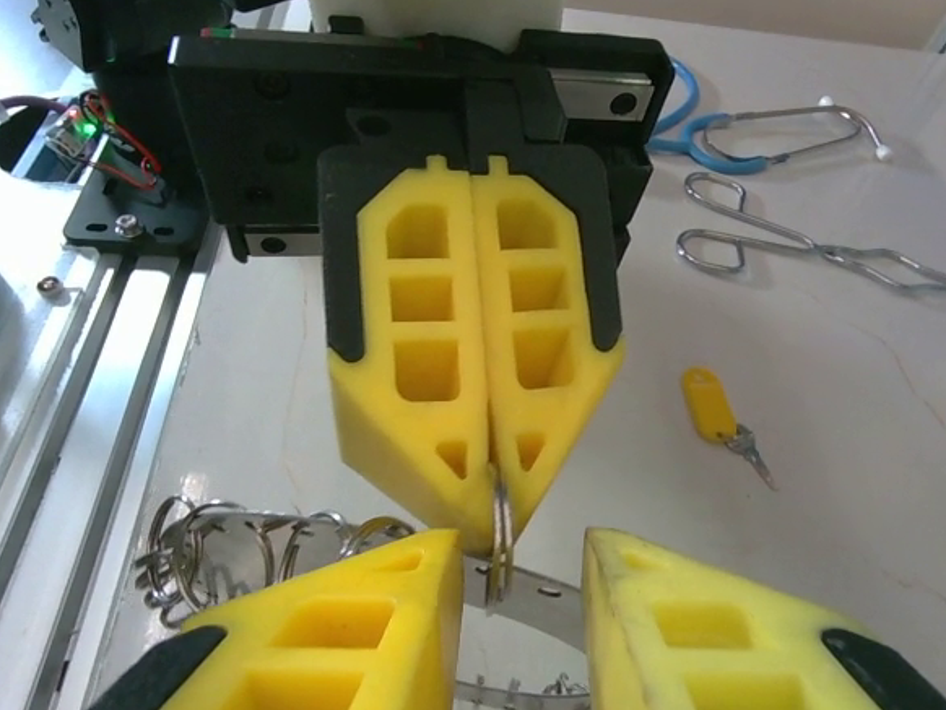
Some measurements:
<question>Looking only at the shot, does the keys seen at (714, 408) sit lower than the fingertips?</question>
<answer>no</answer>
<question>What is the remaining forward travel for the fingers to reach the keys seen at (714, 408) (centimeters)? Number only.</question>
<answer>22.0</answer>
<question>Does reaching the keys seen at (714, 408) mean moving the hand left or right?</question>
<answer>right</answer>
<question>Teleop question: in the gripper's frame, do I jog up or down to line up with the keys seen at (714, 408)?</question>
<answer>down</answer>
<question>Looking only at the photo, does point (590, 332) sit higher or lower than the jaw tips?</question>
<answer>higher</answer>
